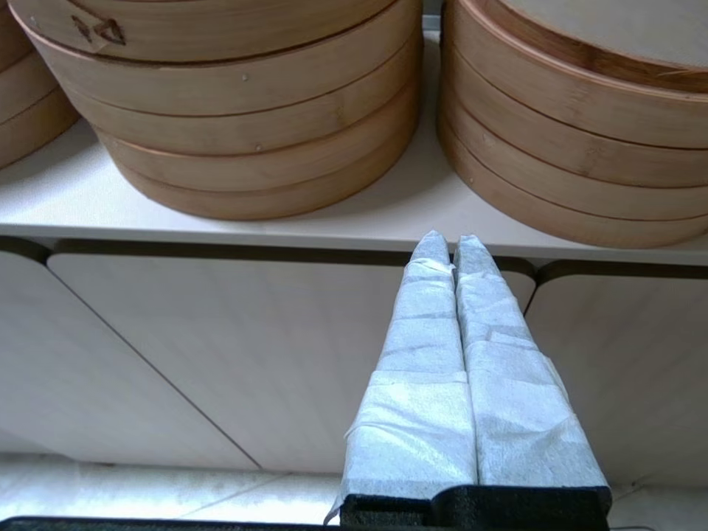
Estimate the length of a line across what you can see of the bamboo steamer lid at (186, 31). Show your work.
Actual size: about 18.8 cm
Endpoints: (35, 31), (342, 31)
Size in the image = 342 - 35 = 307 px
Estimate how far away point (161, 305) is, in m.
0.473
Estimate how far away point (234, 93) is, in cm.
28.4
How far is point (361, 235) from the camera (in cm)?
37.0
